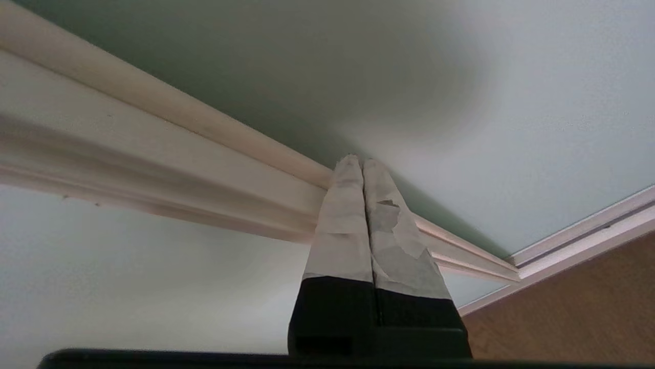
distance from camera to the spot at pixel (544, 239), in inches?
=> 23.2
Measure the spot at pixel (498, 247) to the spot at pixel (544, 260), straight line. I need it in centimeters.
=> 11.7
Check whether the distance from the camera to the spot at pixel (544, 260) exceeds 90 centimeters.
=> No.
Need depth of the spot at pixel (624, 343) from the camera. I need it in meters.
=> 0.578
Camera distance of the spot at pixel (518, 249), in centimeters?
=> 59.6
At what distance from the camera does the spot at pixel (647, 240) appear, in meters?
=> 0.602
